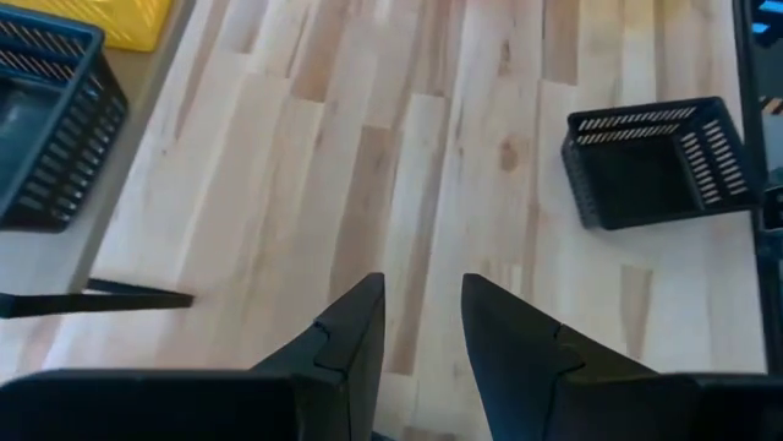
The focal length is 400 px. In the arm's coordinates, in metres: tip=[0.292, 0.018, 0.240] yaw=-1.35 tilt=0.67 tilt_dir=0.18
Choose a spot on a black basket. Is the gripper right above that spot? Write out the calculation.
Black basket: at (658, 169)
Going straight down, the gripper lands at: (397, 335)
Gap right in the image ≈ 0.272 m
Gap up in the image ≈ 0.163 m
Image right, in the arm's axes = (cos(yaw), sin(yaw)) = (cos(-1.35), sin(-1.35)) = (0.219, -0.976)
Image up, in the arm's axes = (-sin(yaw), cos(yaw)) = (0.976, 0.219)
Move = gap right * image right + gap up * image up = 0.272 * (0.219, -0.976) + 0.163 * (0.976, 0.219) = (0.219, -0.230) m
New position = tip + move = (0.292, 0.018) + (0.219, -0.230) = (0.511, -0.212) m
Distance to move = sqrt(0.219^2 + (-0.230)^2) = 0.318 m
Lined up (within 0.02 m)? 0.318 >= 0.02, so no
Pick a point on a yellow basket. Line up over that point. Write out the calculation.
Yellow basket: at (131, 18)
Going straight down, the gripper lands at: (397, 335)
Gap right in the image ≈ -0.160 m
Gap up in the image ≈ 0.167 m
Image right, in the arm's axes = (cos(yaw), sin(yaw)) = (cos(-1.35), sin(-1.35)) = (0.219, -0.976)
Image up, in the arm's axes = (-sin(yaw), cos(yaw)) = (0.976, 0.219)
Move = gap right * image right + gap up * image up = -0.160 * (0.219, -0.976) + 0.167 * (0.976, 0.219) = (0.128, 0.193) m
New position = tip + move = (0.292, 0.018) + (0.128, 0.193) = (0.420, 0.211) m
Distance to move = sqrt(0.128^2 + 0.193^2) = 0.232 m
Lined up before moving (within 0.02 m)? 0.232 >= 0.02, so no
